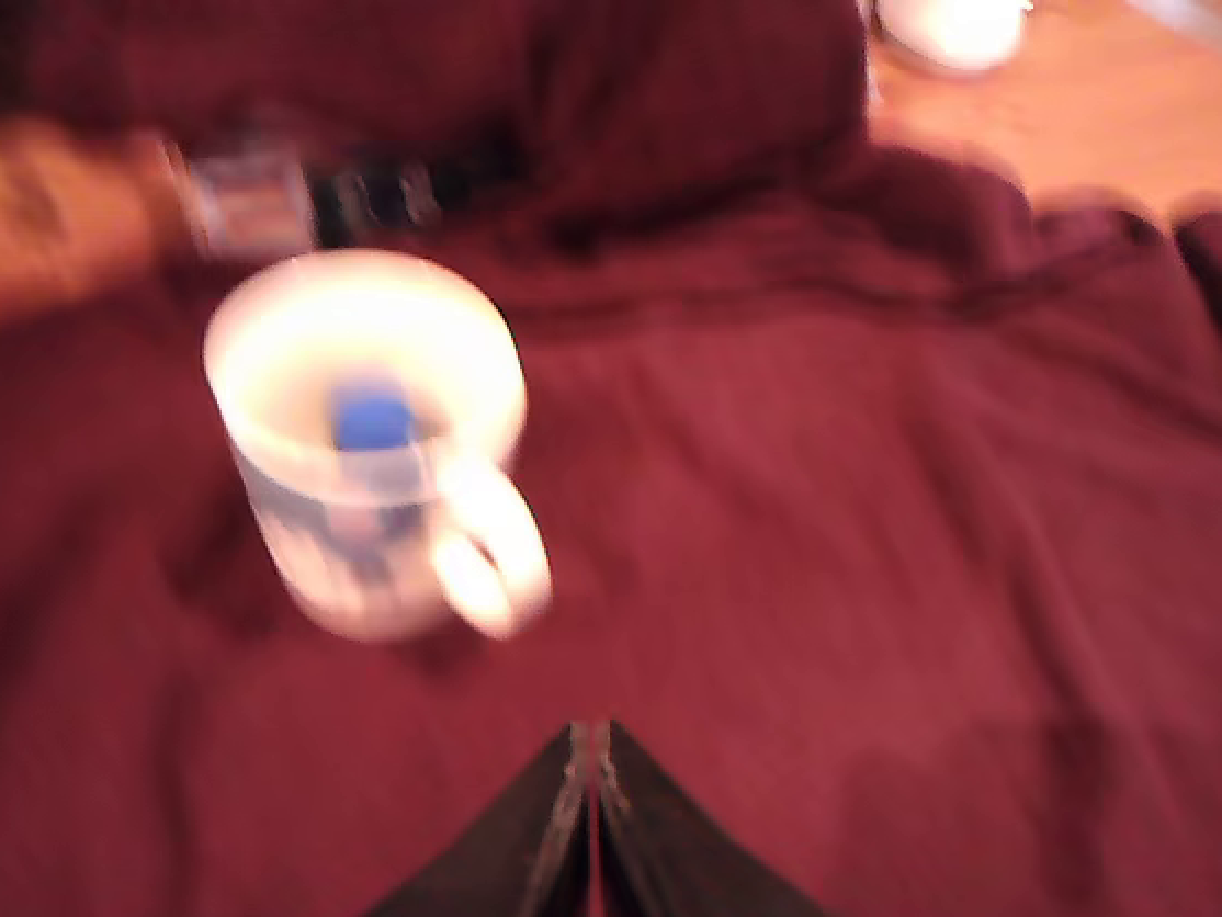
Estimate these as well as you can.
estimated width of the white coffee cup near column 382, row 538: 3 inches
the white coffee cup near column 382, row 538 camera depth: 11 inches
